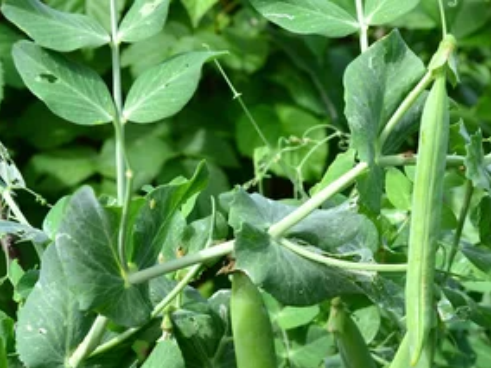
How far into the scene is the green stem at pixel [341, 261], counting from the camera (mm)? About 520 millimeters from the camera.
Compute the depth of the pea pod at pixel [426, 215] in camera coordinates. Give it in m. 0.50 meters, roughly.
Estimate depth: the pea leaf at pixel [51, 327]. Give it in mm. The camera is 529 millimeters from the pea leaf at pixel [51, 327].
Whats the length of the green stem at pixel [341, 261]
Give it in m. I make the green stem at pixel [341, 261] about 0.04 meters.
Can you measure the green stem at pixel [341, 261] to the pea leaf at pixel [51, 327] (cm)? Looks like 9 centimeters.
